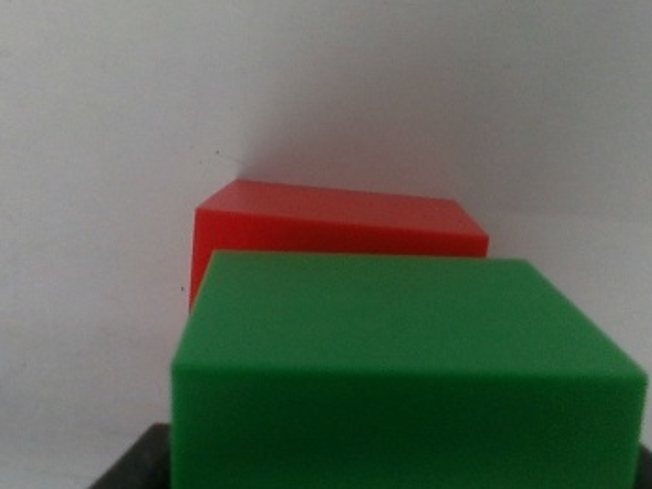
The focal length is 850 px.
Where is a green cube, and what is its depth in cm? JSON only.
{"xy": [411, 401], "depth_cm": 9.7}
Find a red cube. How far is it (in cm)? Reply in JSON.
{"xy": [263, 216], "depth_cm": 15.5}
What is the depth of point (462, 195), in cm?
18.9
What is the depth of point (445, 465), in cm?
9.8
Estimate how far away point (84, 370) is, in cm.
19.9
